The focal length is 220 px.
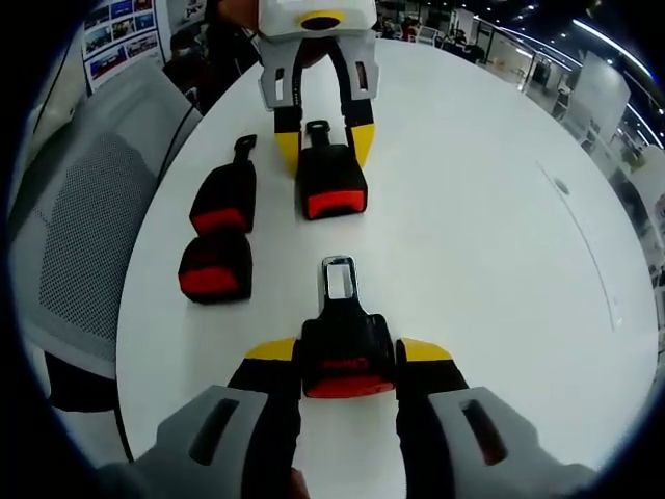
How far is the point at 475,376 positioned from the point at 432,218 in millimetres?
139

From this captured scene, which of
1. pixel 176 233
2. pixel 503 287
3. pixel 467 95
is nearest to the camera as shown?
pixel 503 287

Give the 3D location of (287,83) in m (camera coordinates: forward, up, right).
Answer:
(0.132, 0.129, -0.040)

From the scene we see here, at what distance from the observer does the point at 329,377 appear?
101 mm

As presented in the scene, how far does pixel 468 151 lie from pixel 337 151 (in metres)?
0.20

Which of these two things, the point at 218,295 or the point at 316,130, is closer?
the point at 218,295

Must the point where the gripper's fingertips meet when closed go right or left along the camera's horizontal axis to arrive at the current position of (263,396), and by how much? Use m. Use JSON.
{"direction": "left", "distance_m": 0.030}

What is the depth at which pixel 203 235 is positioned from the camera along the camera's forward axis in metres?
0.14

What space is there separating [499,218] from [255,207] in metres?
0.25

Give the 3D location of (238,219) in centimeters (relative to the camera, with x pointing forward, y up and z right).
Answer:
(15.1, 2.2, -7.5)

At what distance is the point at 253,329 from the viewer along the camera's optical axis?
0.445 feet

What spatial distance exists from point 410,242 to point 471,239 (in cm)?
6.2

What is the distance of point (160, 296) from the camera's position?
5.62 inches

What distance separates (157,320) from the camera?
132mm

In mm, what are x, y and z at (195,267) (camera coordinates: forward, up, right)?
(121, -12, -93)

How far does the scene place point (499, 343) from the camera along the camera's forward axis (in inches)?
4.98

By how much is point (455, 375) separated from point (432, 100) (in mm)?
430

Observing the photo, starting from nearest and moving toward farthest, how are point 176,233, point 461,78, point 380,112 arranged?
point 176,233, point 380,112, point 461,78

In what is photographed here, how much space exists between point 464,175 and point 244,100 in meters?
0.41

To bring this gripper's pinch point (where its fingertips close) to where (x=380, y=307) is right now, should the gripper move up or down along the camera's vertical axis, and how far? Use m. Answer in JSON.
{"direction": "up", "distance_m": 0.023}

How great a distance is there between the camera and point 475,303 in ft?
0.48

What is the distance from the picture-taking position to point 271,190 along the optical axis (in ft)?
0.66

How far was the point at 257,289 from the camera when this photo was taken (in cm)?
15.1

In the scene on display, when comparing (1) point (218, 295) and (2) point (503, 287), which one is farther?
(2) point (503, 287)

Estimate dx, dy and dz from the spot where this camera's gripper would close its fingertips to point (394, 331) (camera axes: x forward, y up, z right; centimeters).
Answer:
(1.1, 0.8, 3.2)

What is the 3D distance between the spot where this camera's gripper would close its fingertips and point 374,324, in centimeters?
2.5
